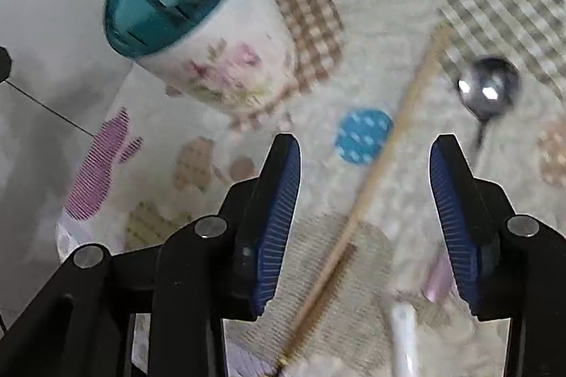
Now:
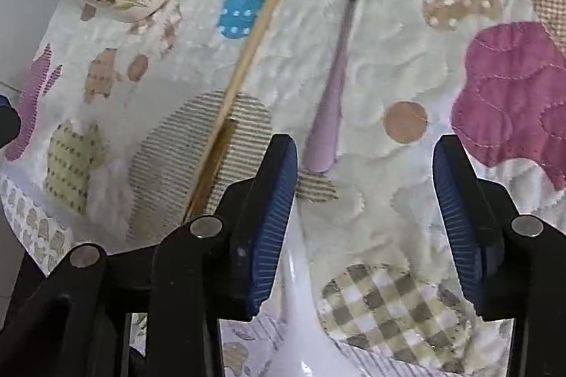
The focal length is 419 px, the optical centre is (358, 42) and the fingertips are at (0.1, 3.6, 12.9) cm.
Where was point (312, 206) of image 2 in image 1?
[428, 329]
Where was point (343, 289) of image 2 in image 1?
out of view
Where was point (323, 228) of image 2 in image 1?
[435, 347]
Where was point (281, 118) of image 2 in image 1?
[403, 251]
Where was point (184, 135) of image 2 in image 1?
[300, 251]
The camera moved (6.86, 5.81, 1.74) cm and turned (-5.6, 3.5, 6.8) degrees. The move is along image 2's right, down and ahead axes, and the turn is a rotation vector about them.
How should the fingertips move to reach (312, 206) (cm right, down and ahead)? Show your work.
Same point in image 1: (428, 329)
Lens distortion: too large to triangulate
Depth by eye ≈ 19.8 cm
Right of the camera ≈ -2.3 cm
Down from the camera ≈ 8.2 cm
From the fingertips = (right, down, depth) - fingertips = (-2.3, 8.2, 19.8) - (0.1, 3.6, 12.9) = (-2.4, 4.6, 6.9) cm
Between the fingers? no
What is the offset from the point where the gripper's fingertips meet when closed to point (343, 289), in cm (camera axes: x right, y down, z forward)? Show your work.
Same point in image 1: out of view, so can't triangulate
Depth by eye ≈ 17.4 cm
Right of the camera ≈ -0.7 cm
Down from the camera ≈ 11.8 cm
From the fingertips = (right, down, depth) - fingertips = (-0.7, 11.8, 17.4) - (0.1, 3.6, 12.9) = (-0.8, 8.2, 4.5) cm
Between the fingers? no
